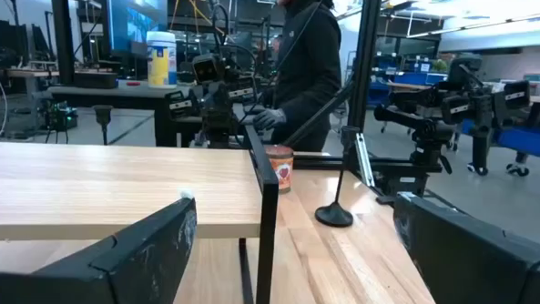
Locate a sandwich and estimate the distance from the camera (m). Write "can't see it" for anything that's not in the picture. can't see it
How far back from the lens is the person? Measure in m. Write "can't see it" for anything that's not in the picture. 0.880 m
